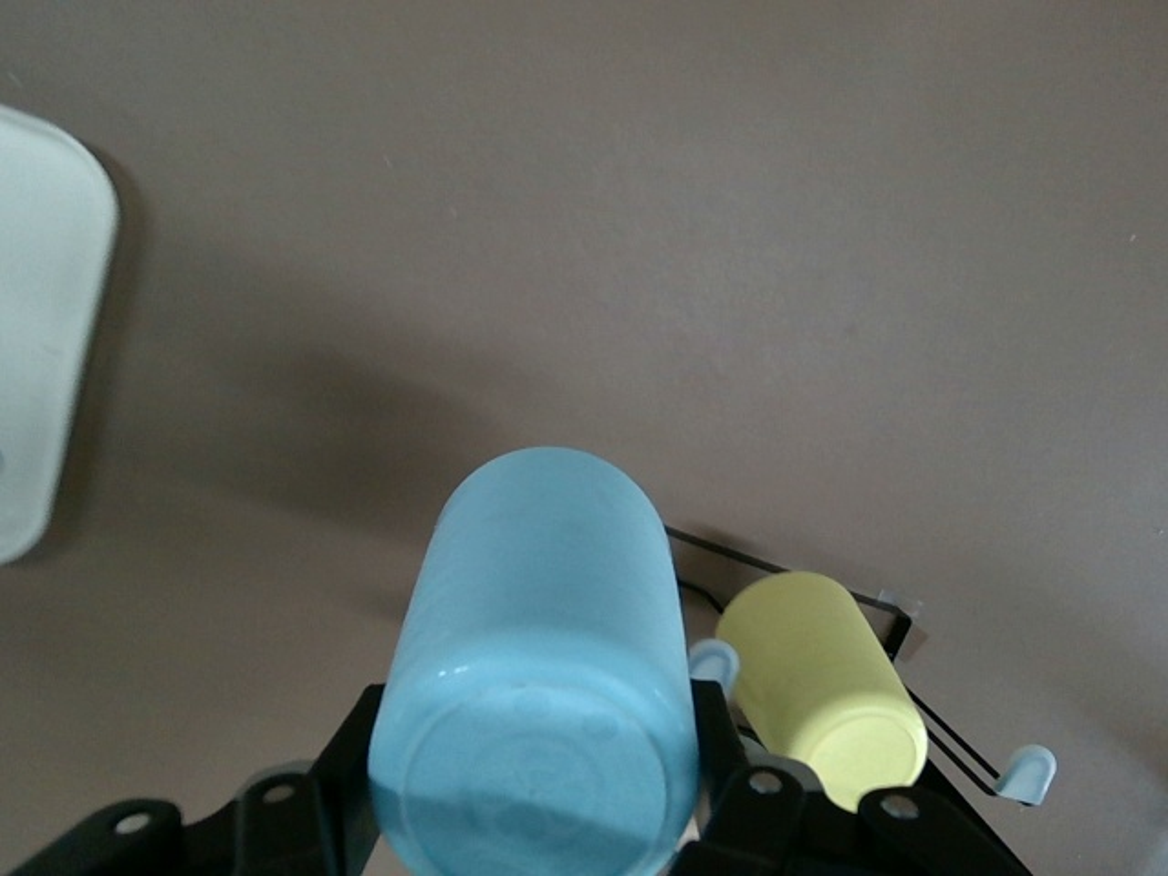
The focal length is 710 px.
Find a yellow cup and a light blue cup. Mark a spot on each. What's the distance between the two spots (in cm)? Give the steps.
Yellow cup: pixel (822, 694), depth ≈ 28.3 cm
Light blue cup: pixel (533, 749), depth ≈ 11.4 cm
Gap in the image plane ≈ 11.4 cm
Depth gap = 28.3 − 11.4 = 16.9 cm
Straight-line distance = √(gap in the image plane² + depth gap²) = √(11.4² + 16.9²) = 20.4 cm
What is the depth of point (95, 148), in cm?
33.0
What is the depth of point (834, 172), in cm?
37.8
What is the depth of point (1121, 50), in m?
0.383
